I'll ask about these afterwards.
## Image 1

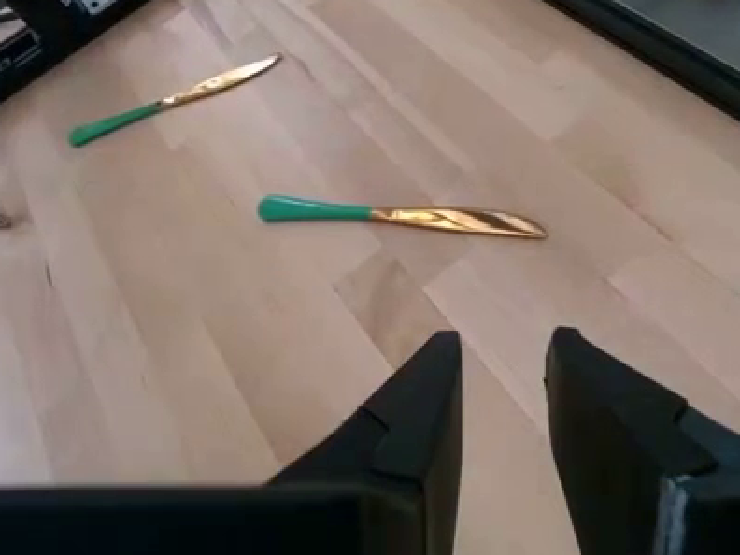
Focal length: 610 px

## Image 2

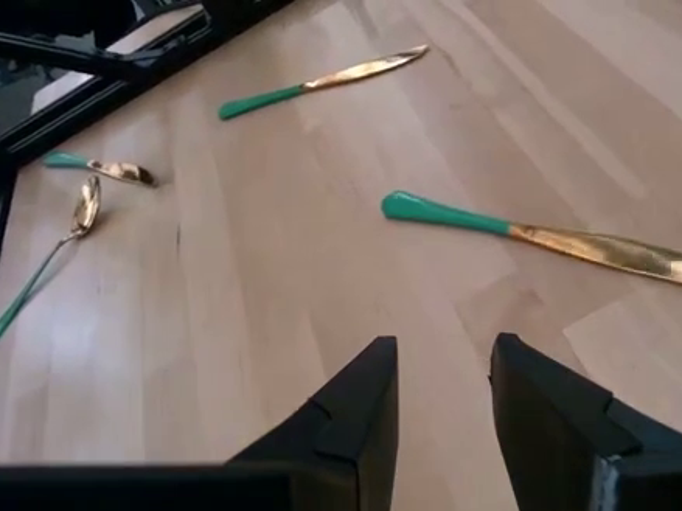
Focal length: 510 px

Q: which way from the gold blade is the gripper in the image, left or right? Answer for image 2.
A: left
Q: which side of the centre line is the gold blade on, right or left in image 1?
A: right
